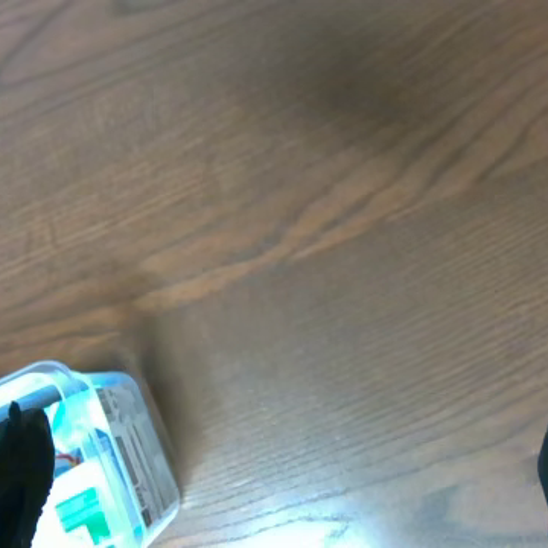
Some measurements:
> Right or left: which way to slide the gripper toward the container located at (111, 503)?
left
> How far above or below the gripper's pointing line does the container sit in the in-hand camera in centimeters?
down 17.5
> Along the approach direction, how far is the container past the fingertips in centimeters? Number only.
13.6
